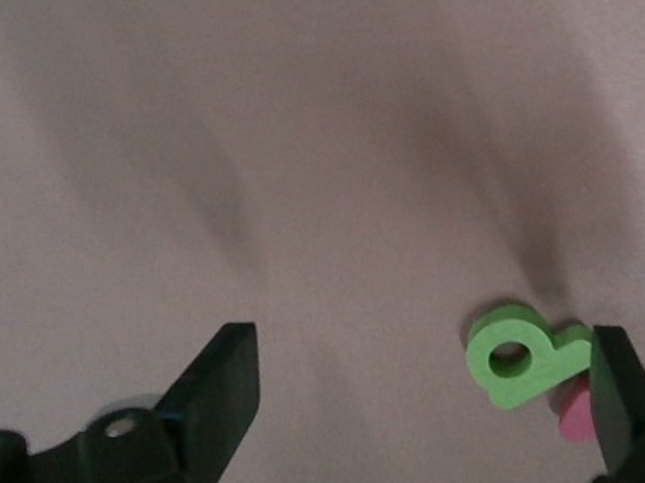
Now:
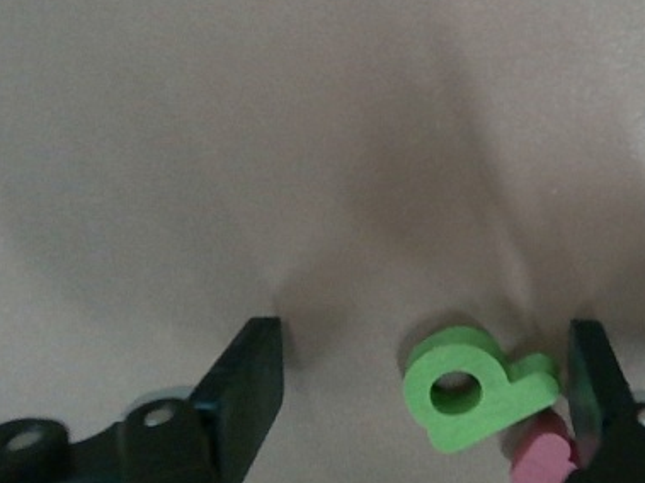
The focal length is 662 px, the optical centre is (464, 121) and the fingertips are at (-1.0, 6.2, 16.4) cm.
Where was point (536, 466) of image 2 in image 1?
[580, 418]
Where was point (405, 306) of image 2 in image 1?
[463, 287]
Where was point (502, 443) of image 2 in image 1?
[550, 400]
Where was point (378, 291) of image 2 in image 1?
[434, 274]
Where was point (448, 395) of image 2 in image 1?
[504, 362]
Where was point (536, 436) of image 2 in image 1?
[579, 393]
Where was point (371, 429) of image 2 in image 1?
[439, 390]
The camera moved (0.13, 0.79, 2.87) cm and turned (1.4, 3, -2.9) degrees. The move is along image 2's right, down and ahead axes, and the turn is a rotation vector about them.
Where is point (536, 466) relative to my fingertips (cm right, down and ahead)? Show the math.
Same point in image 1: (580, 418)
Lens distortion: small
Without the rotation = (580, 418) rotated by (-1.4, -3, 2.9) degrees = (530, 440)
Disparity in y = 440 - 466 = -26 px
Pixels from centre = 440 - 121 = 319 px
Depth = (focal length × move down - pixels from centre × move ahead) / disparity = (662 × 0.79 - 319 × 2.87) / (-26) = (522.98 - 915.53) / (-26) = -392.55 / (-26) = 15.1 cm
Right of the camera = (x - centre x) × depth / focal length = (536 - 464) × 15.1 / 662 = 1.6 cm
Down from the camera = (y - centre y) × depth / focal length = (466 - 121) × 15.1 / 662 = 7.9 cm
Offset = (right, down, depth) - fingertips = (1.6, 7.9, 15.1) - (-1.0, 6.2, 16.4) = (2.6, 1.7, -1.3) cm
Between the fingers? maybe
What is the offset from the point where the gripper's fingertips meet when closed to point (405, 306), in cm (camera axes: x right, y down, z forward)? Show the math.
Same point in image 1: (463, 287)
Lens distortion: small
Without the rotation = (463, 287) rotated by (-1.4, -3, 2.9) degrees = (419, 303)
Disparity in x = 419 - 405 = 14 px
Pixels from centre = 419 - 464 = -45 px
Depth = (focal length × move right - pixels from centre × move ahead) / disparity = (662 × 0.13 - (-45) × 2.87) / 14 = (86.06 - (-129.15)) / 14 = 215.21 / 14 = 15.4 cm
Right of the camera = (x - centre x) × depth / focal length = (405 - 464) × 15.4 / 662 = -1.4 cm
Down from the camera = (y - centre y) × depth / focal length = (306 - 121) × 15.4 / 662 = 4.3 cm
Offset = (right, down, depth) - fingertips = (-1.4, 4.3, 15.4) - (-1.0, 6.2, 16.4) = (-0.4, -1.9, -1.0) cm
Between the fingers? no
